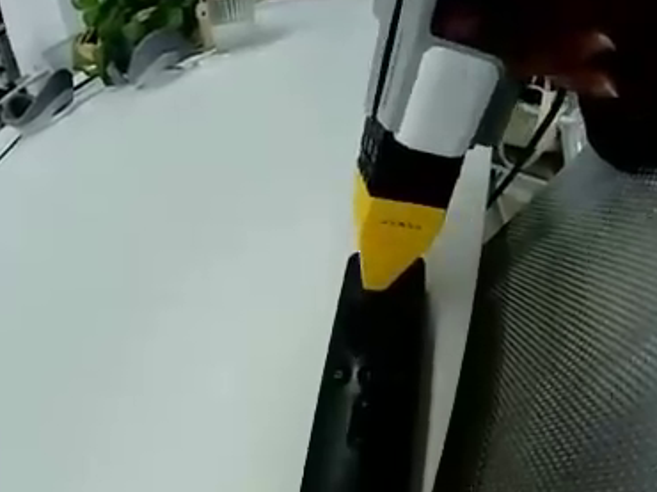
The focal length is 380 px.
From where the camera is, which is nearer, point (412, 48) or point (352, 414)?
point (412, 48)

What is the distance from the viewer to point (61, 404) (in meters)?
0.147

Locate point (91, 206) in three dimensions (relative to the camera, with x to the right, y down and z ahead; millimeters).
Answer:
(-198, -45, 272)

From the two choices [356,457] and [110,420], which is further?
[110,420]

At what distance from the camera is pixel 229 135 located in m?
0.318

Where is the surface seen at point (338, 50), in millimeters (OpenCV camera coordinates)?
(10, -293, 503)

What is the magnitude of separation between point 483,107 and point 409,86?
0.062 ft

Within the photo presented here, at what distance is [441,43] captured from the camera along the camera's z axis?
78 mm

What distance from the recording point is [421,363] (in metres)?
0.151

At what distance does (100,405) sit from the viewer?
146mm

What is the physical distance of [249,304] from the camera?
181mm

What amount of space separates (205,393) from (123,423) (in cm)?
4.4

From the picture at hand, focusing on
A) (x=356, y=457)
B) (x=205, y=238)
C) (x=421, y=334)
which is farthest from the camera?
(x=205, y=238)

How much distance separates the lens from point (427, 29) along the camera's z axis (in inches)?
3.02

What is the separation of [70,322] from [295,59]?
0.439m

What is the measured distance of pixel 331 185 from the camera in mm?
246

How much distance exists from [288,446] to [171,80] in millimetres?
546

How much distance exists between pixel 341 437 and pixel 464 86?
11.3 centimetres

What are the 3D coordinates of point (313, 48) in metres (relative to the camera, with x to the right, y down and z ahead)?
(-0.027, -0.309, 0.524)

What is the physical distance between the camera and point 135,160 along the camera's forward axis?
0.314 m

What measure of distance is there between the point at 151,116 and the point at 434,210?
1.315 ft

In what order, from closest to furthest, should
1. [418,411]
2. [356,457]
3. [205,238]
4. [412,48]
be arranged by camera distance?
1. [412,48]
2. [356,457]
3. [418,411]
4. [205,238]

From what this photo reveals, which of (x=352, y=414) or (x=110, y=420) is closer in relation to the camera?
(x=352, y=414)
